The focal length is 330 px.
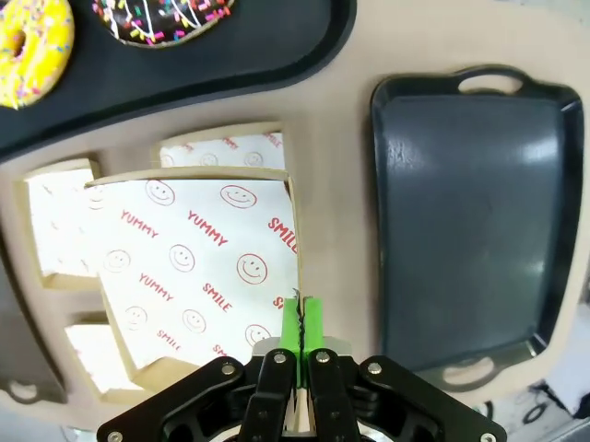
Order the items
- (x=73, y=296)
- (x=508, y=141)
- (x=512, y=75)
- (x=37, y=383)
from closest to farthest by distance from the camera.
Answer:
1. (x=512, y=75)
2. (x=508, y=141)
3. (x=73, y=296)
4. (x=37, y=383)

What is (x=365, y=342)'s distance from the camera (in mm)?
395

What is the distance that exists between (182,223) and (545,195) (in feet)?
1.345

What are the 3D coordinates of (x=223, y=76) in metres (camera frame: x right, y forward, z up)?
(-0.069, 0.293, 0.146)

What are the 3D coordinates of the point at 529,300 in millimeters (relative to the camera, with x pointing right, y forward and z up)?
(329, 383, -101)

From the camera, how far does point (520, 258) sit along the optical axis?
36.0 cm

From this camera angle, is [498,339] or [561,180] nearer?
[561,180]

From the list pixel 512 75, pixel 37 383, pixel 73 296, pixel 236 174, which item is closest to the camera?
pixel 236 174

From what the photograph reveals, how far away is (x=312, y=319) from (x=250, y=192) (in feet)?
0.199

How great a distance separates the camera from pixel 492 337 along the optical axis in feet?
1.311

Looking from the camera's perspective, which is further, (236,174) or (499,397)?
(499,397)

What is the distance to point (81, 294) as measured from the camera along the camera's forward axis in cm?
36.7

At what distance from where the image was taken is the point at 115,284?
17.0cm

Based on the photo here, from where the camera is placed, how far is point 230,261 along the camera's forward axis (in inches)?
6.09

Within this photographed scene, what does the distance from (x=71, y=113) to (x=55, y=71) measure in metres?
0.054

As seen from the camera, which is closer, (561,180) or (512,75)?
(512,75)

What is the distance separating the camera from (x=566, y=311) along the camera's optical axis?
15.92 inches

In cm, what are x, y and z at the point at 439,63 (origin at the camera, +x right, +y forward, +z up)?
(14.7, 29.3, 17.0)

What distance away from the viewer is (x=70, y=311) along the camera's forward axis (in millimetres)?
375

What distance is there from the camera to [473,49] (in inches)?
11.27

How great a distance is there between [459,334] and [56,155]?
54.8cm

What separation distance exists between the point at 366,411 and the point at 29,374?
2.045 ft

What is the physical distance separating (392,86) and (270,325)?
242mm
